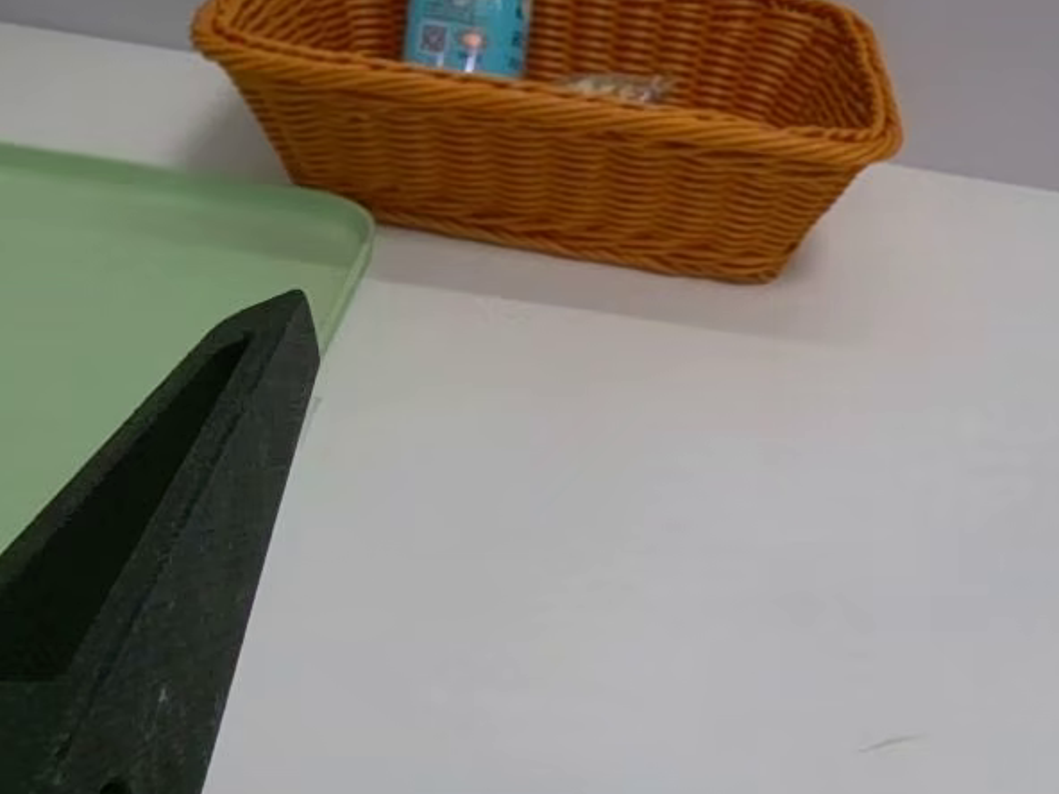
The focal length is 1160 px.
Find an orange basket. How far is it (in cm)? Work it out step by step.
Pixel: (680, 185)
Edges: (195, 43), (885, 158)
Size in the image = √((885 − 195)² + (158 − 43)²) = 700 px
True size ≈ 26.7 cm
Depth = focal length × true size ÷ size in the image = 1160 × 26.7 ÷ 700 = 44.2 cm
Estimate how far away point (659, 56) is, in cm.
60.7
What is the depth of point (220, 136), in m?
0.55
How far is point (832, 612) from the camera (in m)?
0.36
